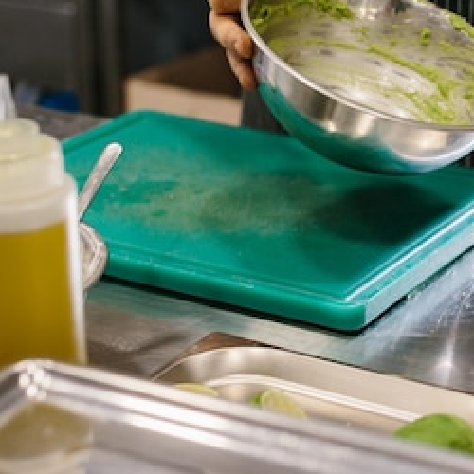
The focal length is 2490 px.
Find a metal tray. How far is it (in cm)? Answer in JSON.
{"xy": [363, 397], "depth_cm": 166.9}
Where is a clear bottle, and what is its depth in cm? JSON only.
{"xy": [14, 249], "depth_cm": 146.9}
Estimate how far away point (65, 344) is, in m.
1.52
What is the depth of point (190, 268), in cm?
184.7
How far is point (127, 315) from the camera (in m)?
1.80
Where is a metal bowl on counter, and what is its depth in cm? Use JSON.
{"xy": [378, 72], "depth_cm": 204.6}
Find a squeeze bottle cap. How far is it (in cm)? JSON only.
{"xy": [8, 162], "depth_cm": 146.0}
